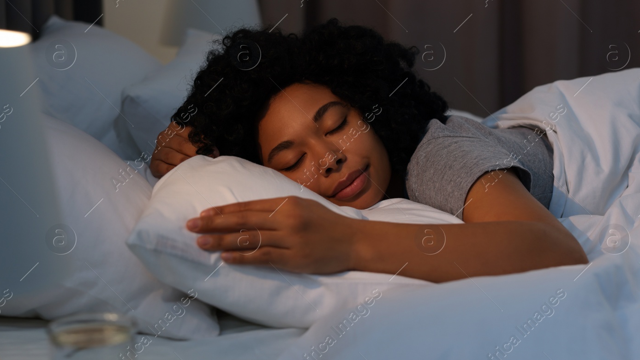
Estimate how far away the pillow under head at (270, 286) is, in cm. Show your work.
Endpoints: (141, 214), (426, 284)
Actual span ≈ 32.6 cm
Span in the image = √((426 − 141)² + (284 − 214)²) = 293 px
Focal length ≈ 1740 px
Distance = focal length × actual span ÷ span in the image = 1740 × 32.6 ÷ 293 = 193.6 cm
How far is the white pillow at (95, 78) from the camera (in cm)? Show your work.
Endpoints: (52, 16), (138, 158)
Actual span ≈ 23.2 cm
Span in the image = √((138 − 52)² + (158 − 16)²) = 166 px
Distance = focal length × actual span ÷ span in the image = 1740 × 23.2 ÷ 166 = 243.2 cm
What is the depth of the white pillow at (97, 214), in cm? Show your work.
Endpoints: (48, 116), (48, 318)
Actual span ≈ 22.7 cm
Span in the image = 318 − 116 = 202 px
Distance = focal length × actual span ÷ span in the image = 1740 × 22.7 ÷ 202 = 195.5 cm
